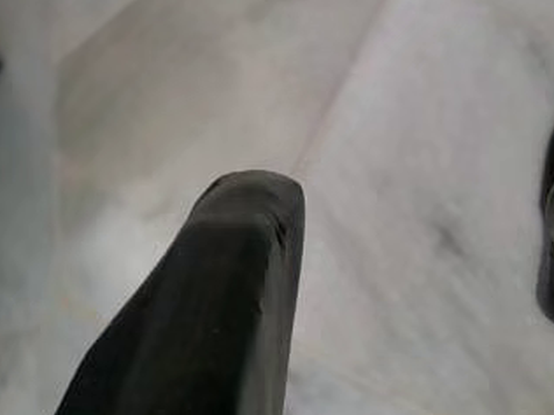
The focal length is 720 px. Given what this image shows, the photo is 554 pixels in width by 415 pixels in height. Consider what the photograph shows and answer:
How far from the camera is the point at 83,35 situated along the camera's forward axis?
2.301ft

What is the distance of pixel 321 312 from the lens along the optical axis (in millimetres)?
672

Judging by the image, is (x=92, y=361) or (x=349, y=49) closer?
(x=92, y=361)

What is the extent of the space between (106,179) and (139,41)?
0.137m

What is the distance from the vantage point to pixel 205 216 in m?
0.081

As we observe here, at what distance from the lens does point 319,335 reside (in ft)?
2.214

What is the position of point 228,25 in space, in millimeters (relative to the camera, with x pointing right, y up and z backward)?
(-44, 168, -658)

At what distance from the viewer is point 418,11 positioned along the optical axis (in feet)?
2.017

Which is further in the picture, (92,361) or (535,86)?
(535,86)

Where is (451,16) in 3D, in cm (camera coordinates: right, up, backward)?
(15.4, 17.0, -60.8)

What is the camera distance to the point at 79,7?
2.294 ft

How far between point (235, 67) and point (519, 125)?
26.4 centimetres

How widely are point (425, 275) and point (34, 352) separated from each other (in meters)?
0.403

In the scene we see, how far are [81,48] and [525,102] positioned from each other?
42.0 cm

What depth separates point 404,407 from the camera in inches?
26.21

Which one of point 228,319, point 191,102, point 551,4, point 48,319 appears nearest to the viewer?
point 228,319

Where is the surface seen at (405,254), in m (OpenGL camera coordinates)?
(0.117, -0.043, -0.646)

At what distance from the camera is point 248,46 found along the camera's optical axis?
657 millimetres

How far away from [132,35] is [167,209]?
167 mm

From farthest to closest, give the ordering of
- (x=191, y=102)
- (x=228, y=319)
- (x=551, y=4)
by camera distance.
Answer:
1. (x=191, y=102)
2. (x=551, y=4)
3. (x=228, y=319)

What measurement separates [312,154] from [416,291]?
0.515 ft

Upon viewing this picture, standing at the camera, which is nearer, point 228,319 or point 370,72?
point 228,319

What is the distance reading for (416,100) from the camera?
2.052 feet
